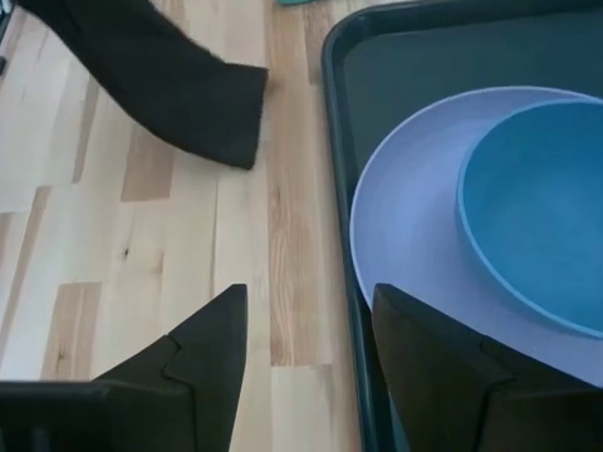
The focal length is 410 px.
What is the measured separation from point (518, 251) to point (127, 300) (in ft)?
0.966

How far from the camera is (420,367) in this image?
0.263ft

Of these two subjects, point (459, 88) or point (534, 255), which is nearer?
point (534, 255)

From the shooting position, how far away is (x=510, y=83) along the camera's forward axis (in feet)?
1.258

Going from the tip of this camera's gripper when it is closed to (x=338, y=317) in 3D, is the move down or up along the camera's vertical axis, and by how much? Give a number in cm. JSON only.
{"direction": "down", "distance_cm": 4.7}

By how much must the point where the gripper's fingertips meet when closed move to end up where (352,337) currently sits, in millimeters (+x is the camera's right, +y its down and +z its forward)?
(31, 55, 167)

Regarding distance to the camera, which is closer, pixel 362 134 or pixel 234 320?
pixel 234 320

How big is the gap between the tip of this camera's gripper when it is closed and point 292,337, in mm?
197

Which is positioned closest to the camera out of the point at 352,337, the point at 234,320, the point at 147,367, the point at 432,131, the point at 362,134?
the point at 147,367

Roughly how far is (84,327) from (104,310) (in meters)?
0.019

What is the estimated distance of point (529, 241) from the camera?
29.9 cm

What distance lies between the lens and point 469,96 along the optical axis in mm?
335

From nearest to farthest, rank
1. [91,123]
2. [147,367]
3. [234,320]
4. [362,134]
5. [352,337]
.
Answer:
[147,367]
[234,320]
[352,337]
[362,134]
[91,123]

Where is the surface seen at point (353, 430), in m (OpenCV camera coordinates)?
(0.033, 0.133, 0.268)

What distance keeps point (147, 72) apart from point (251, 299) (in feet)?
0.633

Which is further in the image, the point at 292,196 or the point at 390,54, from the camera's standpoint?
the point at 390,54

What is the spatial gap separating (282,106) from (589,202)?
258mm

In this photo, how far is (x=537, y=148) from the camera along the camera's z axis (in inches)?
11.40

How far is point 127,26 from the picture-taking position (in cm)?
28.3

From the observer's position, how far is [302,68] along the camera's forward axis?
41.1 centimetres

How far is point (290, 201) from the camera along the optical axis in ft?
1.133

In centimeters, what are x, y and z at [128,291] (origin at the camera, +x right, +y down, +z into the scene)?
(-14.0, 5.3, 31.9)

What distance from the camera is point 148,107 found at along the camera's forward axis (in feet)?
1.030

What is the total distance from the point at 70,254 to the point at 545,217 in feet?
1.232

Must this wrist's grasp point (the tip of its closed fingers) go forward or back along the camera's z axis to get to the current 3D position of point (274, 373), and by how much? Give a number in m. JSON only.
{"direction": "forward", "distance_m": 0.176}

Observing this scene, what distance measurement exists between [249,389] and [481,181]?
215mm

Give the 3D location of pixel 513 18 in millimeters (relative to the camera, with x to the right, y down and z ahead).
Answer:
(209, -206, 419)
